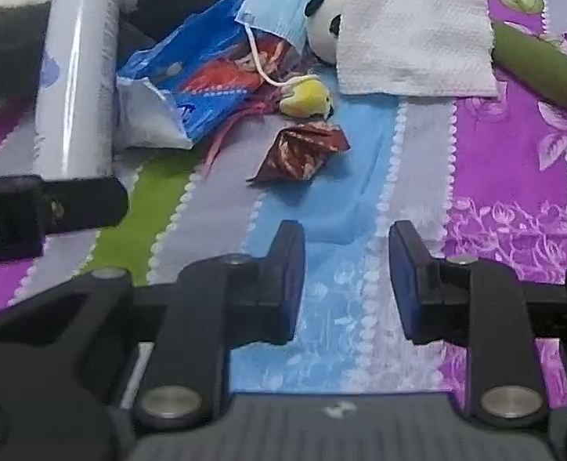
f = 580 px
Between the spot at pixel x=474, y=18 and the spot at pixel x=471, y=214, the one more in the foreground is the spot at pixel x=471, y=214.
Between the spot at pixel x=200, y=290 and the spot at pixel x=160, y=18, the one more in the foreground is the spot at pixel x=200, y=290.
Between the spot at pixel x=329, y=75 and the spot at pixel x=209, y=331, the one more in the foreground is the spot at pixel x=209, y=331.
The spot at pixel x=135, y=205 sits 39.0 centimeters from the camera.
